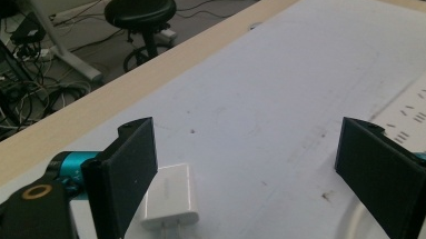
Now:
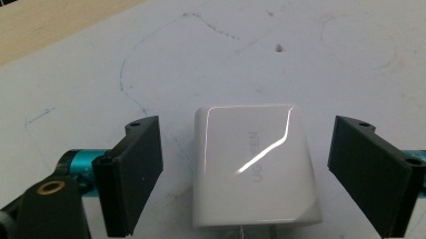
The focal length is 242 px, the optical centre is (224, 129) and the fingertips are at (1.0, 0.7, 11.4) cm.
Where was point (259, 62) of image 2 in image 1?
[181, 141]
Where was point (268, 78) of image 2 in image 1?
[186, 149]
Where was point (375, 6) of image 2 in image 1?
[248, 98]
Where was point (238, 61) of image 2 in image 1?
[169, 142]
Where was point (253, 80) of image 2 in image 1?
[177, 152]
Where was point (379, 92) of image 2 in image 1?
[247, 148]
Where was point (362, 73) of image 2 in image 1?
[238, 138]
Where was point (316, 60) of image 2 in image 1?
[213, 135]
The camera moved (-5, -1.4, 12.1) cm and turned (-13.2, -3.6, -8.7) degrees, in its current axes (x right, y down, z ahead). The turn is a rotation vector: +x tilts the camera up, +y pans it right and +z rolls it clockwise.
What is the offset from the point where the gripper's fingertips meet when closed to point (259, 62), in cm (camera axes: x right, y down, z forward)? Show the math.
Same point in image 1: (181, 141)
Lens distortion: small
With the camera's turn undone = (181, 141) rotated by (13.2, 3.6, 8.7) degrees = (199, 79)
Parallax in x = 199 − 259 = -60 px
Pixels from centre = 199 − 224 = -25 px
Depth = (focal length × move right − pixels from centre × move ahead) ÷ parallax = (242 × (-5) − (-25) × 12.1) ÷ (-60) = (-1210 − (-302.5)) ÷ (-60) = -907.5 ÷ (-60) = 15.1 cm
Right of the camera = (x − centre x) × depth ÷ focal length = (259 − 224) × 15.1 ÷ 242 = 2.2 cm
Down from the camera = (y − centre y) × depth ÷ focal length = (62 − 129) × 15.1 ÷ 242 = -4.2 cm
From the fingertips = (right, down, depth) − fingertips = (2.2, -4.2, 15.1) − (1.0, 0.7, 11.4) = (1.2, -4.9, 3.7) cm
Would the fingertips close on that exact spot? no
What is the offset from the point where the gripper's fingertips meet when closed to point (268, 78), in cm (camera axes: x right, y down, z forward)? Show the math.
Same point in image 1: (186, 149)
Lens distortion: small
With the camera's turn undone = (186, 149) rotated by (13.2, 3.6, 8.7) degrees = (203, 88)
Parallax in x = 203 − 268 = -65 px
Pixels from centre = 203 − 224 = -21 px
Depth = (focal length × move right − pixels from centre × move ahead) ÷ parallax = (242 × (-5) − (-21) × 12.1) ÷ (-65) = (-1210 − (-254.1)) ÷ (-65) = -955.9 ÷ (-65) = 14.7 cm
Right of the camera = (x − centre x) × depth ÷ focal length = (268 − 224) × 14.7 ÷ 242 = 2.7 cm
Down from the camera = (y − centre y) × depth ÷ focal length = (78 − 129) × 14.7 ÷ 242 = -3.1 cm
From the fingertips = (right, down, depth) − fingertips = (2.7, -3.1, 14.7) − (1.0, 0.7, 11.4) = (1.7, -3.8, 3.3) cm
Would the fingertips close on that exact spot? no
